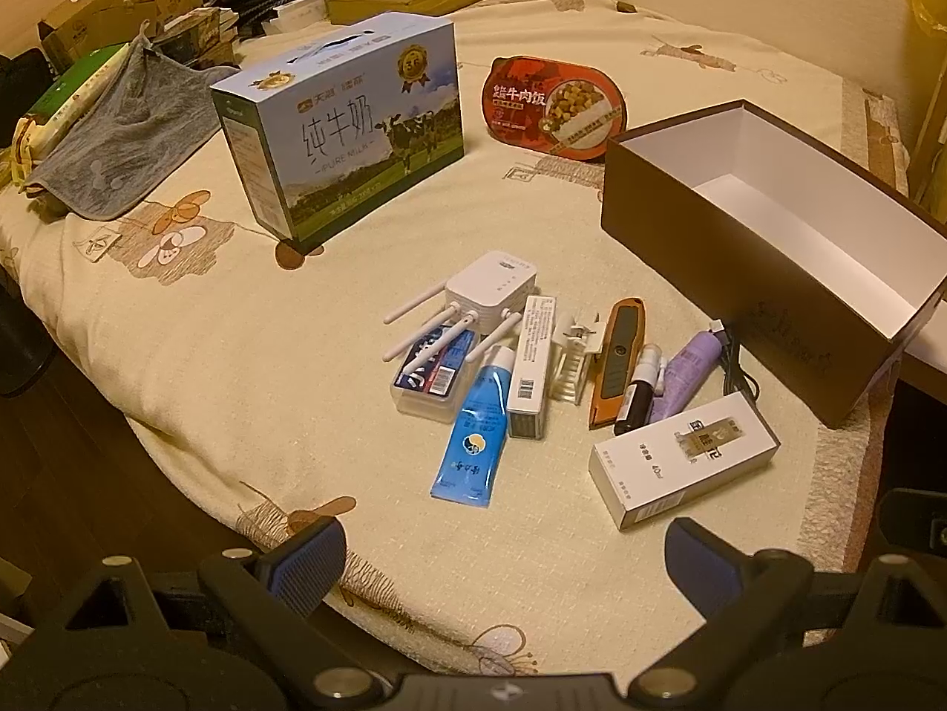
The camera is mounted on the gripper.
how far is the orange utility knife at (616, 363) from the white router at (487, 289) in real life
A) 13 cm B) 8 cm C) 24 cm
A)
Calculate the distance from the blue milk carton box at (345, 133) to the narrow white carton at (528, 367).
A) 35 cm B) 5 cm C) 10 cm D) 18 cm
A)
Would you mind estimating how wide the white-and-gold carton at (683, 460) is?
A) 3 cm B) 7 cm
B)
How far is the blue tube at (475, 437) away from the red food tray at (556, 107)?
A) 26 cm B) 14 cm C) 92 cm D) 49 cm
D)
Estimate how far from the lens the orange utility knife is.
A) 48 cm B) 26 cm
A)
